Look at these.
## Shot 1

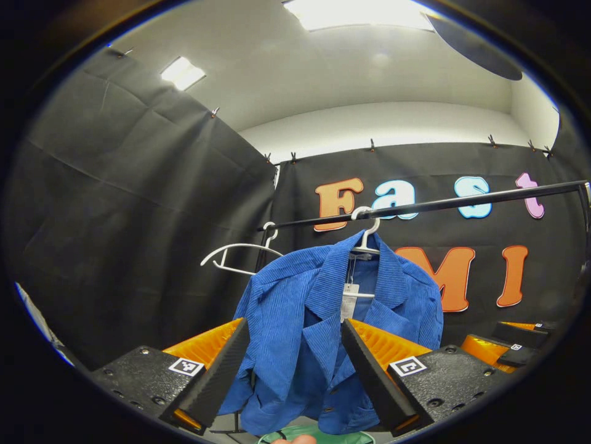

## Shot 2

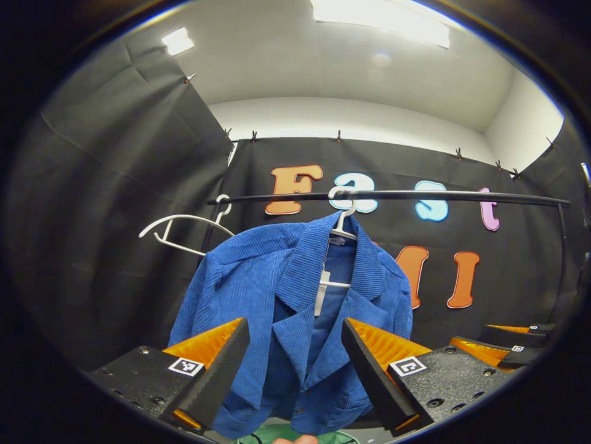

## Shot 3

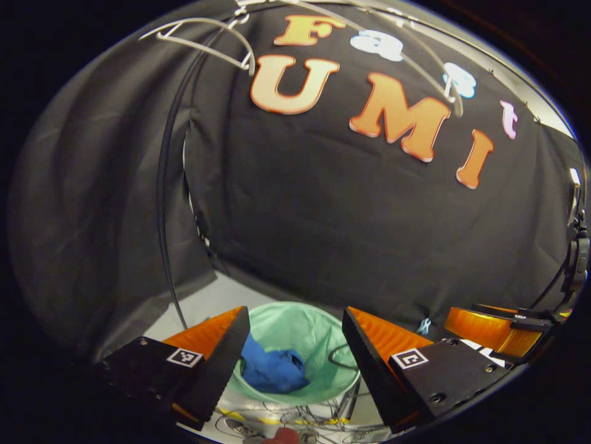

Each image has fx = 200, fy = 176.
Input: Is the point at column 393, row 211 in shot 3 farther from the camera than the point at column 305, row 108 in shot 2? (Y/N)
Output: N
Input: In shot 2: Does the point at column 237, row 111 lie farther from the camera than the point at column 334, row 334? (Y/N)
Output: Y
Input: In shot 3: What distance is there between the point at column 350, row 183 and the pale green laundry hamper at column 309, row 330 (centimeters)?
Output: around 59.9 centimeters
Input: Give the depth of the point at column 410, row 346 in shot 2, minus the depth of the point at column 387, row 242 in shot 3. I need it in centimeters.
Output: -67.3 centimeters
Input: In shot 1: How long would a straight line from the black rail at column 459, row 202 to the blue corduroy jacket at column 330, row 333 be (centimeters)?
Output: around 31.2 centimeters
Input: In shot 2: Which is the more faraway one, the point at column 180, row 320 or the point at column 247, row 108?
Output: the point at column 247, row 108
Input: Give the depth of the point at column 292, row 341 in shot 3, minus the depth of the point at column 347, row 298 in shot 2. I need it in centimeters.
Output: 29.1 centimeters
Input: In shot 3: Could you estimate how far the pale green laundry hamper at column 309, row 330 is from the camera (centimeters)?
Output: around 55.2 centimeters
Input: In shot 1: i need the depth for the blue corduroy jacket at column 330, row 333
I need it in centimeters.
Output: around 25.8 centimeters
